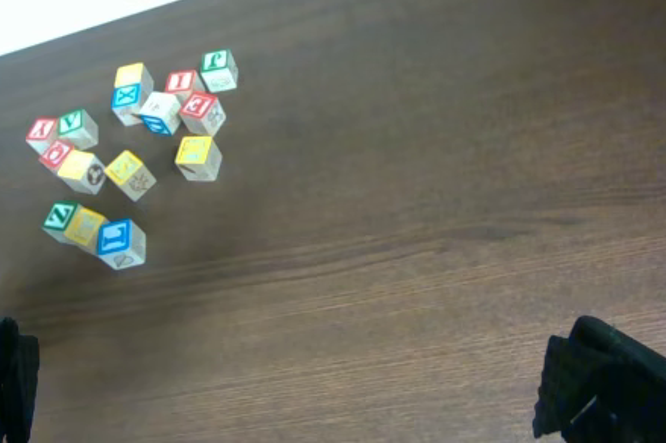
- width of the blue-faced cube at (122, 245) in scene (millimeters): 38
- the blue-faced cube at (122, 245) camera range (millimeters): 415
